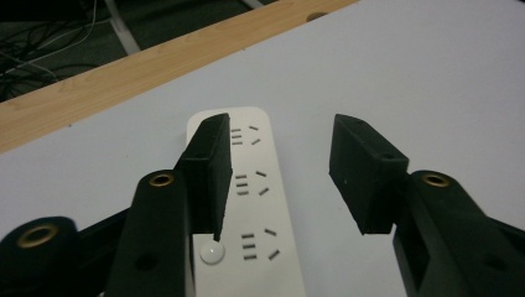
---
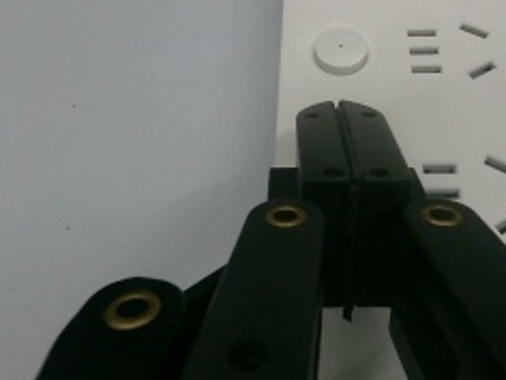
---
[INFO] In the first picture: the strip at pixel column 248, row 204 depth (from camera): 7 inches.
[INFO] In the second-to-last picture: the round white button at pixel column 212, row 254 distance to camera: 6 inches.
